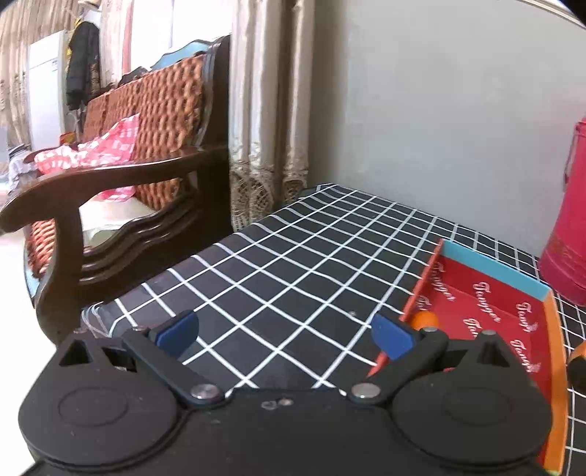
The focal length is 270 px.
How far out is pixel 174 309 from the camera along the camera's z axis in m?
0.27

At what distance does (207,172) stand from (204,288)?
0.47 metres

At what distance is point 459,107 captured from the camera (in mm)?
419

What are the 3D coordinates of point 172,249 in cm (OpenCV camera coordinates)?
(-30.8, 0.5, 68.3)

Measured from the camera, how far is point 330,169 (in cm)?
66.7

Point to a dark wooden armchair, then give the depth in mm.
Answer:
[121,175], 481 mm

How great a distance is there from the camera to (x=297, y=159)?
0.63m

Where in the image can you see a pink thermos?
[567, 227]

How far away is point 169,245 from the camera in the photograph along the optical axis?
2.200ft

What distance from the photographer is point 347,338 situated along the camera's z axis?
0.809ft

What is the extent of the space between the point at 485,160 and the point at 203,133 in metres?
0.69

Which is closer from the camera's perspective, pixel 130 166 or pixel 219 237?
pixel 130 166

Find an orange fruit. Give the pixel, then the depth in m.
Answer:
[425, 319], 0.213 m

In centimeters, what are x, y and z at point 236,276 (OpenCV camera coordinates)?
(-6.2, 3.5, 32.5)

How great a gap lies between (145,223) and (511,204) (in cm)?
86.4

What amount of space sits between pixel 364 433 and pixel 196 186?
73.3 centimetres

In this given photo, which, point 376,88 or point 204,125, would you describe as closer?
point 376,88

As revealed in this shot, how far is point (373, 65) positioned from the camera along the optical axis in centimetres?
49.3

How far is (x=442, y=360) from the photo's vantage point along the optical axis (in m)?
0.08

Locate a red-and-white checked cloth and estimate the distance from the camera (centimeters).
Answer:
[95,150], 87.0 centimeters

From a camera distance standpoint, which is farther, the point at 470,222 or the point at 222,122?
the point at 222,122

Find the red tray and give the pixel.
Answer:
(487, 304)
